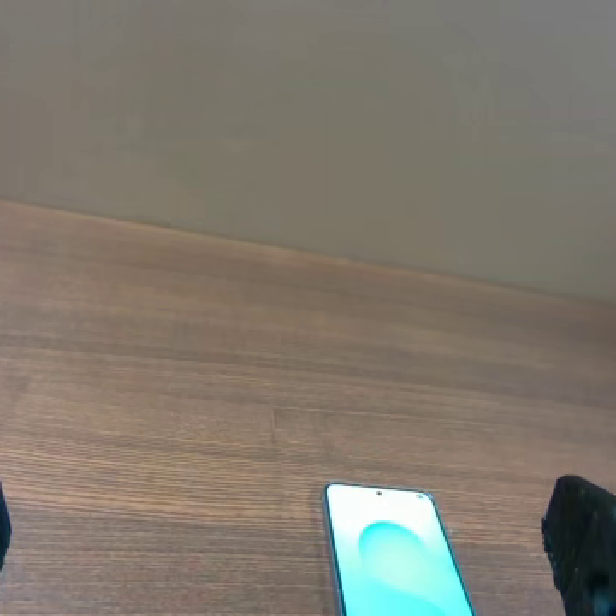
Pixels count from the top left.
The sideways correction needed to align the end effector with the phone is 59 millimetres to the right.
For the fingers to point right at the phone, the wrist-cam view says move down.
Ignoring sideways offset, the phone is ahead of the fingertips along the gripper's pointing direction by 127 millimetres.
